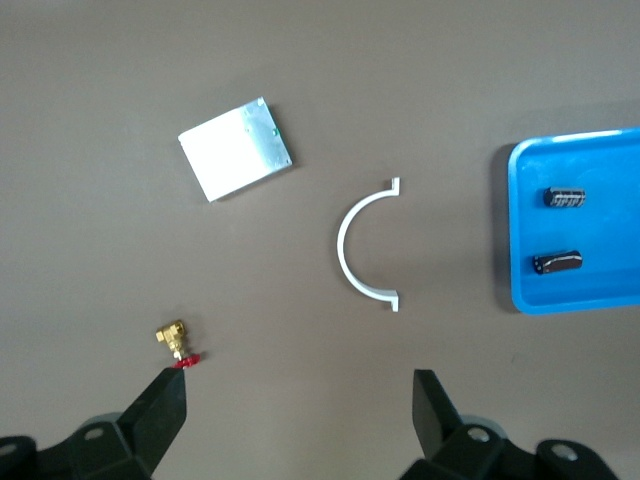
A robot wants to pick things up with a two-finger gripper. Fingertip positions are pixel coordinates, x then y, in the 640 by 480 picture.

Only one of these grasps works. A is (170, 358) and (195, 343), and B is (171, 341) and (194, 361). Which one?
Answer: A

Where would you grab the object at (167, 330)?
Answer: [[159, 324], [199, 363]]

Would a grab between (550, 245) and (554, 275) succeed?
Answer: Yes

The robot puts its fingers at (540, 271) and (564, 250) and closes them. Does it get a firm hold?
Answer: No

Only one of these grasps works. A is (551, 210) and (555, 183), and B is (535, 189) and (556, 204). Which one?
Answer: A

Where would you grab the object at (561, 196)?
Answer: [[557, 211], [560, 181]]

